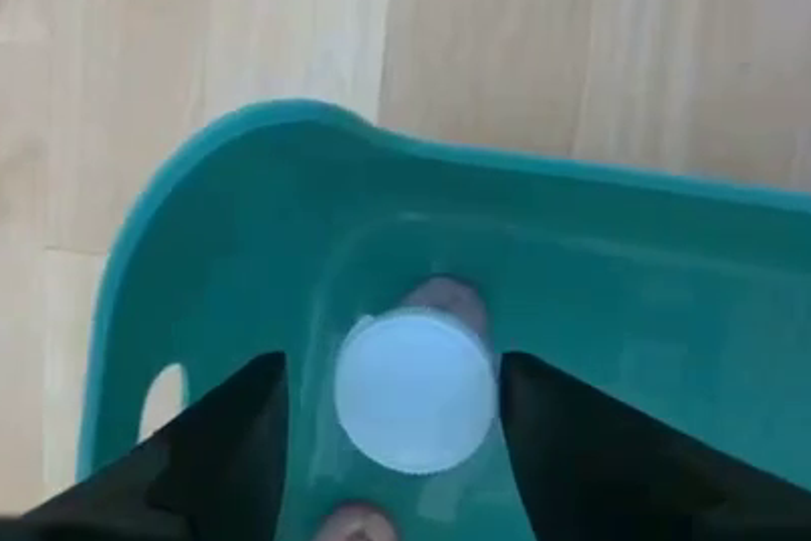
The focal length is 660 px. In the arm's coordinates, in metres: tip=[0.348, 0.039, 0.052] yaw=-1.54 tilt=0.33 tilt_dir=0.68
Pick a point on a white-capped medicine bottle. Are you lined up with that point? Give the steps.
White-capped medicine bottle: at (416, 388)
Where the gripper would land: (398, 384)
Offset right in the image ≈ 0.003 m
Offset up in the image ≈ 0.001 m
Image right, in the arm's axes = (cos(yaw), sin(yaw)) = (cos(-1.54), sin(-1.54)) = (0.031, -1.000)
Image up, in the arm's axes = (-sin(yaw), cos(yaw)) = (1.000, 0.031)
Move = offset right · image right + offset up · image up = 0.003 · (0.031, -1.000) + 0.001 · (1.000, 0.031) = (0.001, -0.003) m
Goal = tip + move = (0.348, 0.039) + (0.001, -0.003) = (0.349, 0.036) m
Distance to move = √(0.001² + (-0.003)²) = 0.003 m
Lined up (within 0.02 m)? 0.003 < 0.02, so yes
